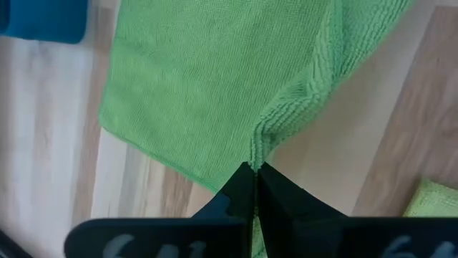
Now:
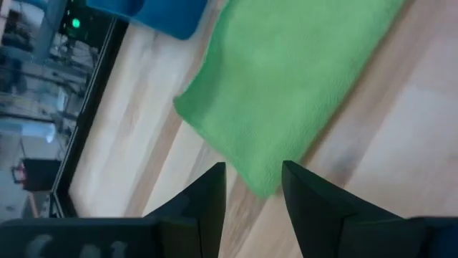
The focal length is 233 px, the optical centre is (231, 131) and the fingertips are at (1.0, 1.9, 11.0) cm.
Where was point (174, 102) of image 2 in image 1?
[86, 110]
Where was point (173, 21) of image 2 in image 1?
[55, 29]
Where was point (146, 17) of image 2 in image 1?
[19, 32]
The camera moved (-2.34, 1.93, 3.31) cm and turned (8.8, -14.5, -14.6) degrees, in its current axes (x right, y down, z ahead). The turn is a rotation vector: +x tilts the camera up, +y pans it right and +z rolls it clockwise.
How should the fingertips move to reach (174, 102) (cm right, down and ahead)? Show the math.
Same point in image 1: (86, 110)
Lens distortion: small
Without the rotation = (86, 110) rotated by (-8.8, 14.5, 14.6) degrees = (163, 121)
Parallax in y = 121 - 102 = 19 px
Pixels from centre = 121 - 131 = -10 px
Depth = (focal length * move down - pixels from centre * move ahead) / parallax = (233 * 1.93 - (-10) * 3.31) / 19 = (449.69 - (-33.1)) / 19 = 482.79 / 19 = 25.4 cm
Right of the camera = (x - centre x) * depth / focal length = (174 - 231) * 25.4 / 233 = -6.2 cm
Down from the camera = (y - centre y) * depth / focal length = (102 - 131) * 25.4 / 233 = -3.2 cm
Offset = (right, down, depth) - fingertips = (-6.2, -3.2, 25.4) - (1.0, 1.9, 11.0) = (-7.2, -5.1, 14.4) cm
Between the fingers? no
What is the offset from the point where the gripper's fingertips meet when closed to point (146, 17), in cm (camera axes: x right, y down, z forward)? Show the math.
Same point in image 1: (19, 32)
Lens distortion: small
Without the rotation = (19, 32) rotated by (-8.8, 14.5, 14.6) degrees = (136, 50)
Parallax in y = 50 - 17 = 33 px
Pixels from centre = 50 - 131 = -81 px
Depth = (focal length * move down - pixels from centre * move ahead) / parallax = (233 * 1.93 - (-81) * 3.31) / 33 = (449.69 - (-268.11)) / 33 = 717.8 / 33 = 21.8 cm
Right of the camera ≈ -8.1 cm
Down from the camera ≈ -10.8 cm
Offset = (right, down, depth) - fingertips = (-8.1, -10.8, 21.8) - (1.0, 1.9, 11.0) = (-9.1, -12.7, 10.8) cm
Between the fingers? no
